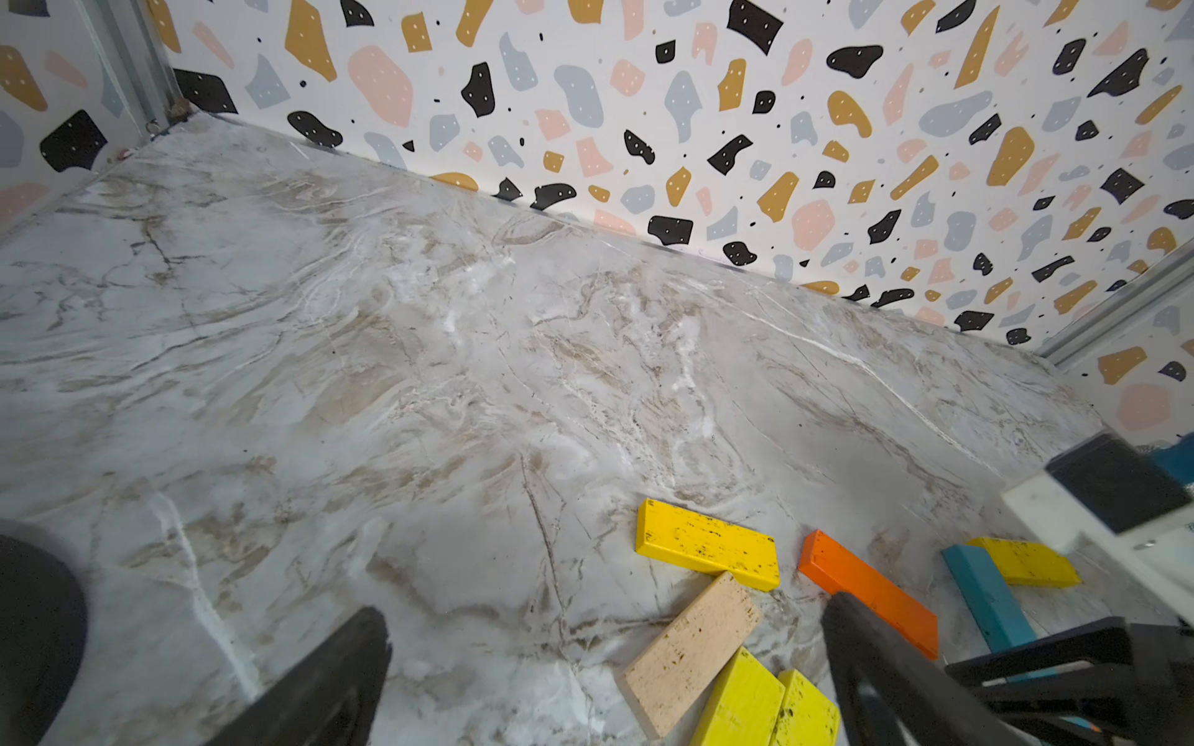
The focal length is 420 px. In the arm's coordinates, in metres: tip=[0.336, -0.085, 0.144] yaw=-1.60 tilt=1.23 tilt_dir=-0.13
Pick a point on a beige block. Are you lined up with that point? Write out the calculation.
Beige block: at (678, 666)
Where the gripper would land if lowered vertically: (503, 713)
Offset right in the picture ≈ 0.083 m
Offset up in the picture ≈ 0.019 m
Picture right, in the arm's axes = (cos(yaw), sin(yaw)) = (cos(-1.60), sin(-1.60)) = (-0.029, -1.000)
Picture up, in the arm's axes = (-sin(yaw), cos(yaw)) = (1.000, -0.029)
Move = offset right * picture right + offset up * picture up = 0.083 * (-0.029, -1.000) + 0.019 * (1.000, -0.029) = (0.017, -0.084) m
New position = tip + move = (0.336, -0.085) + (0.017, -0.084) = (0.353, -0.169) m
Distance to move = sqrt(0.017^2 + (-0.084)^2) = 0.086 m
Lined up (within 0.02 m)? 0.086 >= 0.02, so no
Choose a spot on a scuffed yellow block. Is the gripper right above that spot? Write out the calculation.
Scuffed yellow block: at (740, 713)
Where the gripper would land if lowered vertically: (503, 713)
Offset right in the picture ≈ 0.116 m
Offset up in the picture ≈ 0.002 m
Picture right, in the arm's axes = (cos(yaw), sin(yaw)) = (cos(-1.60), sin(-1.60)) = (-0.029, -1.000)
Picture up, in the arm's axes = (-sin(yaw), cos(yaw)) = (1.000, -0.029)
Move = offset right * picture right + offset up * picture up = 0.116 * (-0.029, -1.000) + 0.002 * (1.000, -0.029) = (-0.001, -0.116) m
New position = tip + move = (0.336, -0.085) + (-0.001, -0.116) = (0.335, -0.201) m
Distance to move = sqrt((-0.001)^2 + (-0.116)^2) = 0.116 m
Lined up (within 0.02 m)? 0.116 >= 0.02, so no
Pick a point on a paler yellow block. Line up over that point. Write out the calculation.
Paler yellow block: at (690, 539)
Where the gripper would land if lowered vertically: (503, 713)
Offset right in the picture ≈ 0.100 m
Offset up in the picture ≈ 0.082 m
Picture right, in the arm's axes = (cos(yaw), sin(yaw)) = (cos(-1.60), sin(-1.60)) = (-0.029, -1.000)
Picture up, in the arm's axes = (-sin(yaw), cos(yaw)) = (1.000, -0.029)
Move = offset right * picture right + offset up * picture up = 0.100 * (-0.029, -1.000) + 0.082 * (1.000, -0.029) = (0.079, -0.102) m
New position = tip + move = (0.336, -0.085) + (0.079, -0.102) = (0.415, -0.187) m
Distance to move = sqrt(0.079^2 + (-0.102)^2) = 0.129 m
Lined up before the move (within 0.02 m)? 0.129 >= 0.02, so no
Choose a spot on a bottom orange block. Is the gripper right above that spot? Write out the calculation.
Bottom orange block: at (831, 566)
Where the gripper would land if lowered vertically: (503, 713)
Offset right in the picture ≈ 0.200 m
Offset up in the picture ≈ 0.078 m
Picture right, in the arm's axes = (cos(yaw), sin(yaw)) = (cos(-1.60), sin(-1.60)) = (-0.029, -1.000)
Picture up, in the arm's axes = (-sin(yaw), cos(yaw)) = (1.000, -0.029)
Move = offset right * picture right + offset up * picture up = 0.200 * (-0.029, -1.000) + 0.078 * (1.000, -0.029) = (0.072, -0.202) m
New position = tip + move = (0.336, -0.085) + (0.072, -0.202) = (0.408, -0.287) m
Distance to move = sqrt(0.072^2 + (-0.202)^2) = 0.214 m
Lined up (within 0.02 m)? 0.214 >= 0.02, so no
